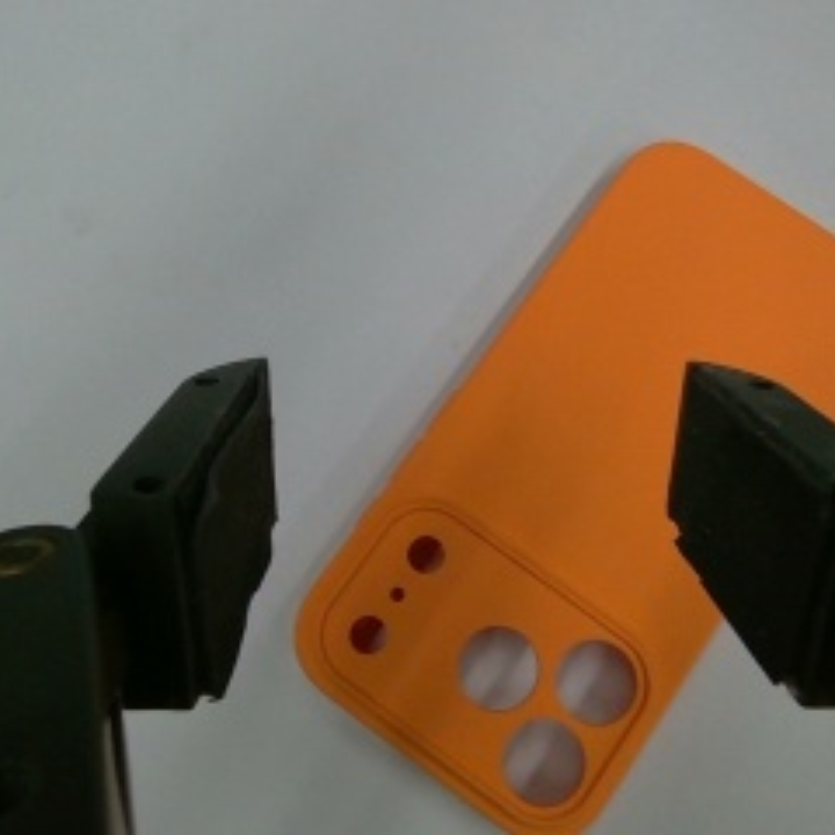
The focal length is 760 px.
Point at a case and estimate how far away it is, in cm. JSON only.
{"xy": [614, 506], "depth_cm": 16.7}
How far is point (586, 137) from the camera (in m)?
0.196
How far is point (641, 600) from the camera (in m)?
0.163
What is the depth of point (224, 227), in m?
0.189
